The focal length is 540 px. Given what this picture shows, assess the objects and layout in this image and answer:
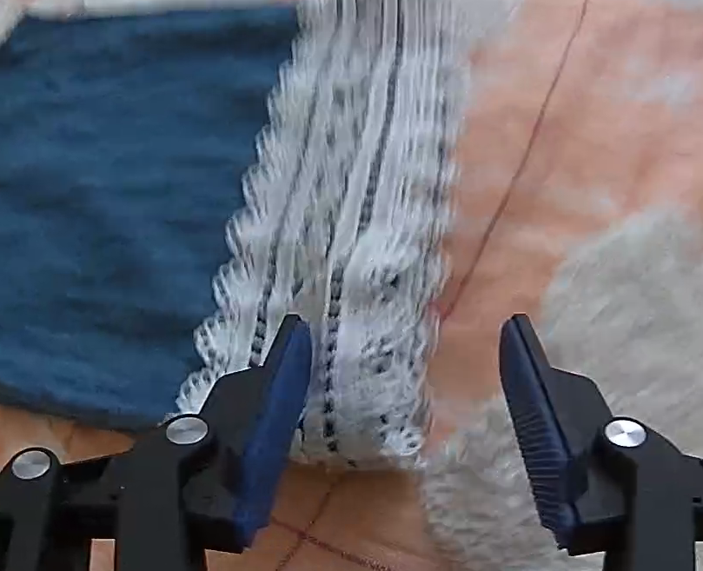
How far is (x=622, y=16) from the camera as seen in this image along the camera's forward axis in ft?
0.662

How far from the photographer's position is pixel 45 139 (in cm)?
23.2

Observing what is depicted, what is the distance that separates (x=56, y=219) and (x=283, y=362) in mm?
155

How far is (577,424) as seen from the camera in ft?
0.258

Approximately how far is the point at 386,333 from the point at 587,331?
5.8cm

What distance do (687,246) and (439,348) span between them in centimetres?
8.6

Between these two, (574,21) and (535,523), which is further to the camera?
(574,21)

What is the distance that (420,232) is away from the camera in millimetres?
158

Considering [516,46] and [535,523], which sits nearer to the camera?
[535,523]

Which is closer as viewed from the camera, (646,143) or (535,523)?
(535,523)

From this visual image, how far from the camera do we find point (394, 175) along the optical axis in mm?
168

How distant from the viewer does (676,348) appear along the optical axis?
0.133m

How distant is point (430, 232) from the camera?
0.529 feet

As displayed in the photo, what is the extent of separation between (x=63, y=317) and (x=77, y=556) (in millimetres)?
132

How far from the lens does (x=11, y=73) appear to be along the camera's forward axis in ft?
0.889

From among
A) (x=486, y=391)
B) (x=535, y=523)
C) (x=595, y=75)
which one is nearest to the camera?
(x=535, y=523)

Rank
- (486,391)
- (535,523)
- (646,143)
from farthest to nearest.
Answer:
(646,143) → (486,391) → (535,523)

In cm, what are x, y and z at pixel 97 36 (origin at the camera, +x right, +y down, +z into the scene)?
(-15.3, -13.8, 26.3)

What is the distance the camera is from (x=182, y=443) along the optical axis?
0.251 ft

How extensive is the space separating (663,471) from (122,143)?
9.06 inches

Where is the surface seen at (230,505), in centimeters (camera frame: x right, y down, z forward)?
(-1.7, 3.1, 6.8)

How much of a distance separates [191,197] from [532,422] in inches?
5.85

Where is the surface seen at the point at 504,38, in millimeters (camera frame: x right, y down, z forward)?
(67, -108, 210)
